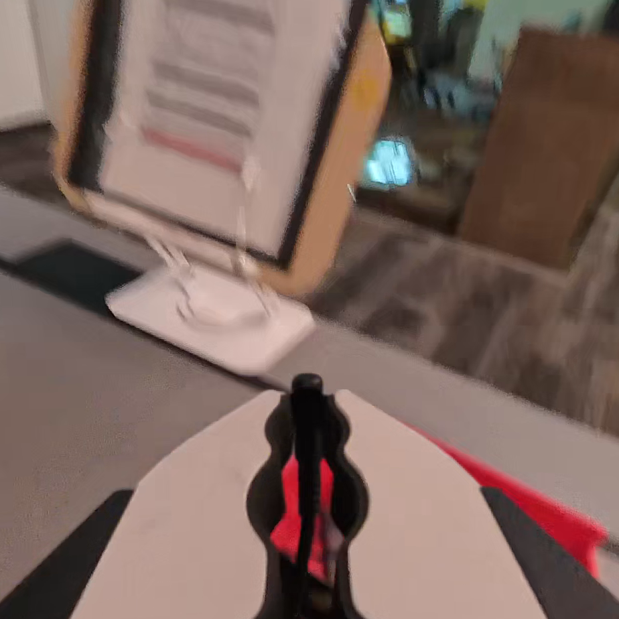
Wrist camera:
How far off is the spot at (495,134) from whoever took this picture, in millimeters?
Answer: 2701 mm.
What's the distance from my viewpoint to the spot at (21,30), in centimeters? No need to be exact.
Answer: 344 cm.
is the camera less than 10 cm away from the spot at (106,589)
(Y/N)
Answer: Y.
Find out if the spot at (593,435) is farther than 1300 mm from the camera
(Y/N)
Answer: N.
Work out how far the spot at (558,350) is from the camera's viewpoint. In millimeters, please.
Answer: 2166 mm.
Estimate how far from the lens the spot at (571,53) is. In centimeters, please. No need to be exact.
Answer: 246 cm.
